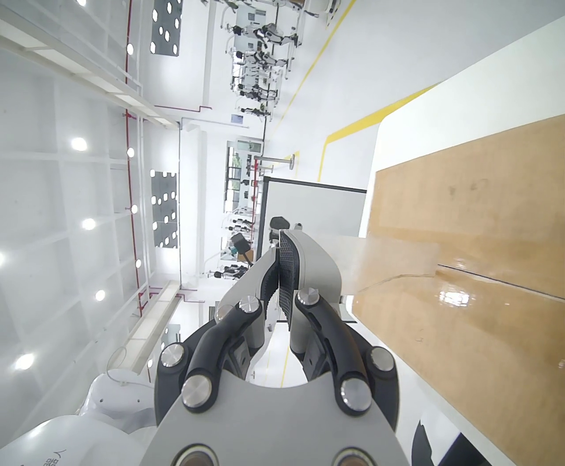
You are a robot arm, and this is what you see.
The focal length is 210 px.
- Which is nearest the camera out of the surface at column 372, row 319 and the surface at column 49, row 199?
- the surface at column 372, row 319
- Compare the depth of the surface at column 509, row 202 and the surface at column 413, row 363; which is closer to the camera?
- the surface at column 509, row 202
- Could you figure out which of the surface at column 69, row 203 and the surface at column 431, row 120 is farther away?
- the surface at column 69, row 203
